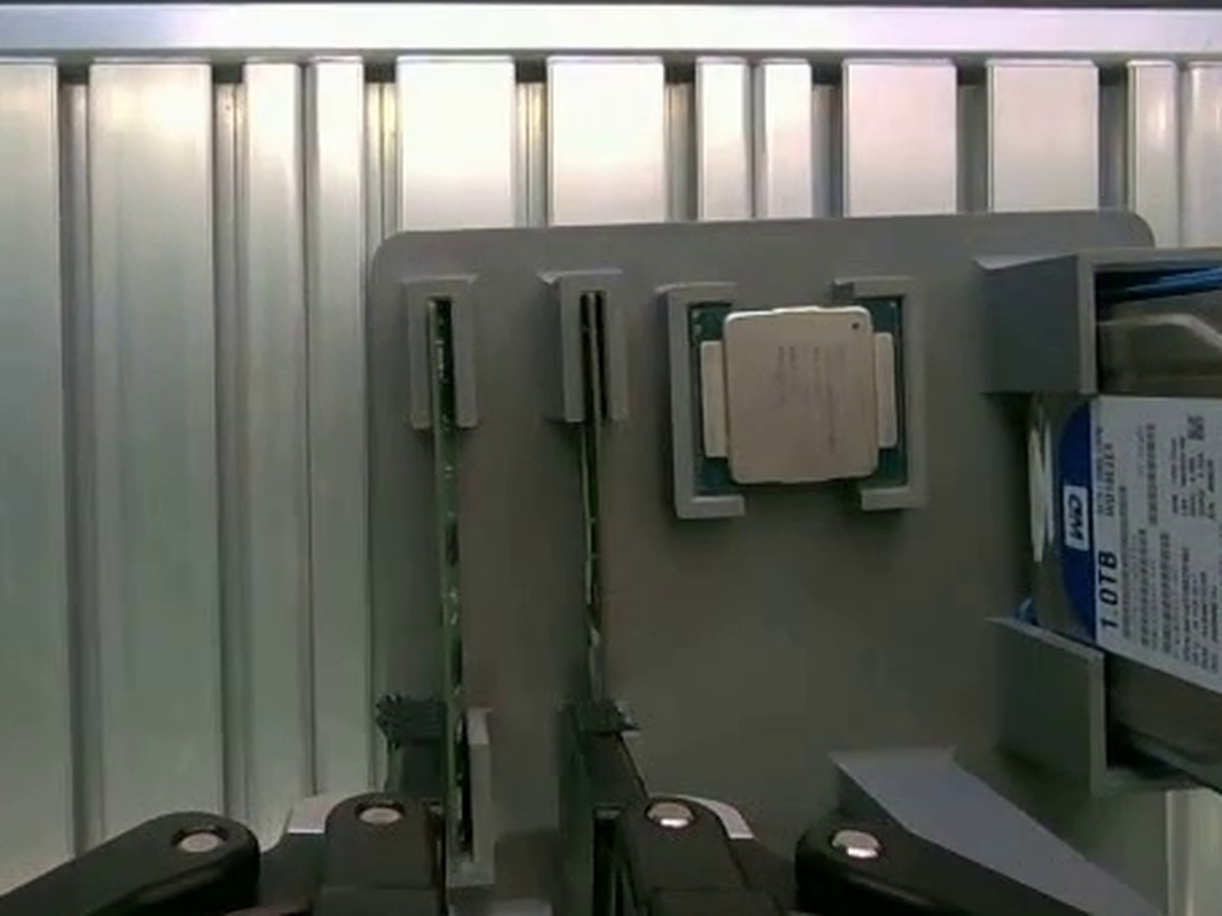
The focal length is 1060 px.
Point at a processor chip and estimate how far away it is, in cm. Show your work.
Position in the image: (804, 423)
Edge pixels: (799, 308), (807, 483)
Span in pixels = √((807 − 799)² + (483 − 308)²) = 175 px
Actual span ≈ 4.3 cm
Distance from the camera = focal length × actual span / span in pixels = 1060 × 4.3 / 175 = 26.0 cm
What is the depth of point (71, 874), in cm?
9.3
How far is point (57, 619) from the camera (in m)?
0.28
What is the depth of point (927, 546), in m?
0.28
